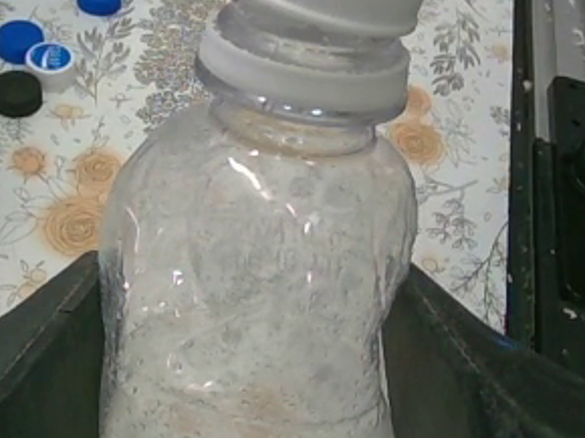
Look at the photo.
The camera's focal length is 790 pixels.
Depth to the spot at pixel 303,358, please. 12.0 cm.
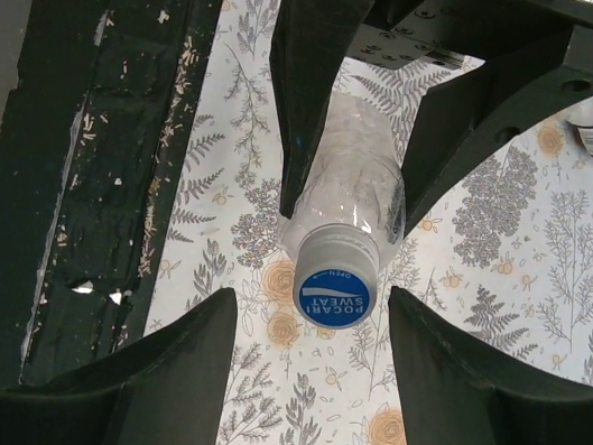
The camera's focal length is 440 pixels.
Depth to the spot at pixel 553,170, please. 44.4 cm.
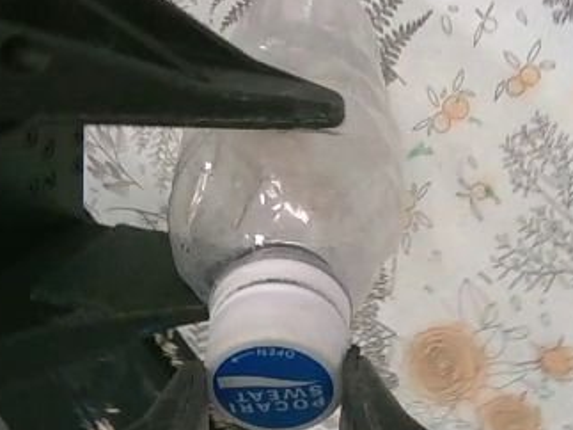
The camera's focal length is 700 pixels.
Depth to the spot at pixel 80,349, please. 18.0 cm.
